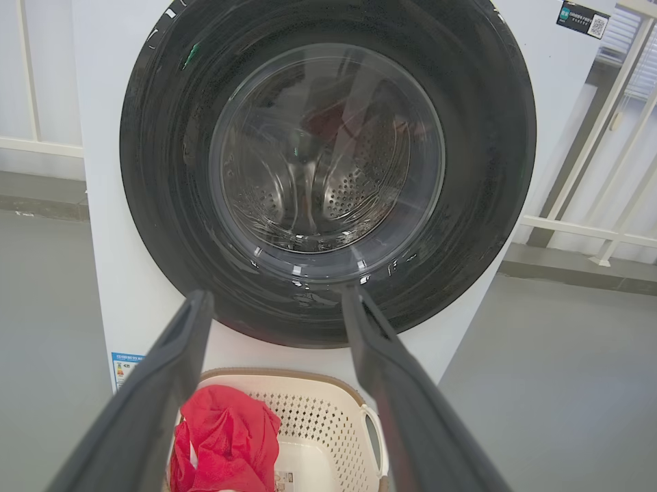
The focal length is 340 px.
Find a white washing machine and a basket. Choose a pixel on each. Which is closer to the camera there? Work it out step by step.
White washing machine: at (319, 134), depth: about 41.7 cm
Basket: at (326, 446), depth: about 55.2 cm
Depths: 41.7 < 55.2
Closer to the camera: white washing machine
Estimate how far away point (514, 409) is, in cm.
70.9
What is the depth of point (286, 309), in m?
0.46
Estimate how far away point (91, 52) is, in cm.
33.2
